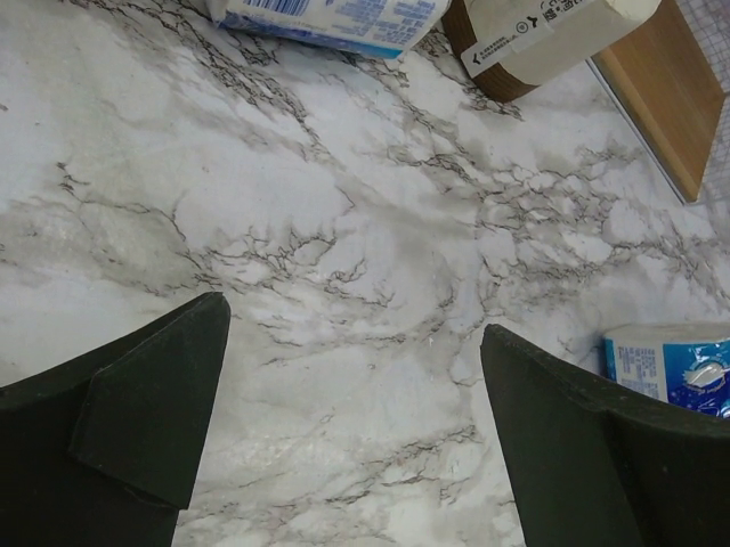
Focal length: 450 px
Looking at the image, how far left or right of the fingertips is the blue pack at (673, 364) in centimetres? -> 24.7 centimetres to the right.
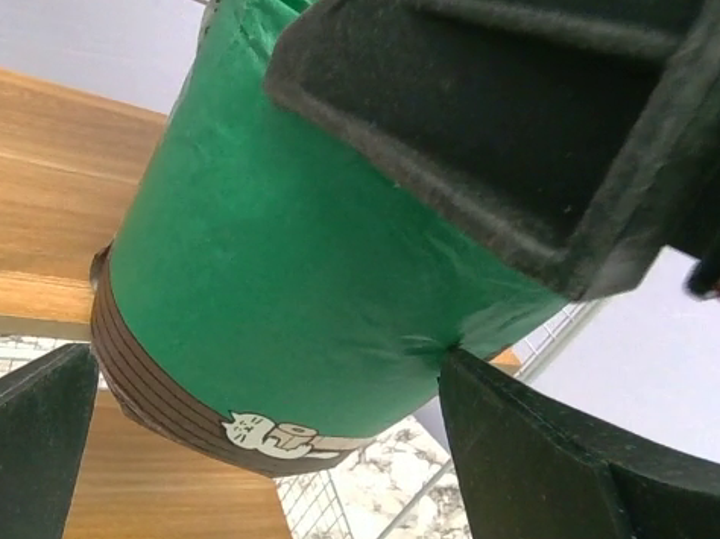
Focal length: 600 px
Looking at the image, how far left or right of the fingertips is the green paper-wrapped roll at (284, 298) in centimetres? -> 0.6 centimetres to the right.
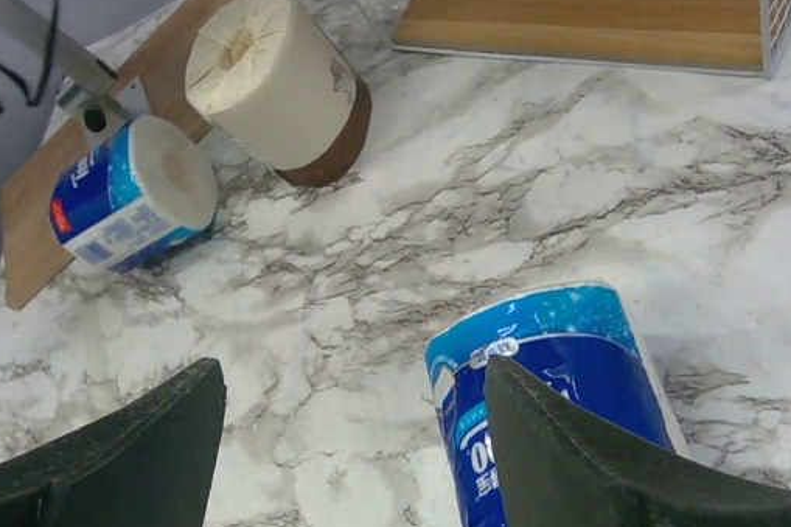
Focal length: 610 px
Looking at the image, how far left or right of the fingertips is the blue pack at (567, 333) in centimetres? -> 9.0 centimetres to the right.
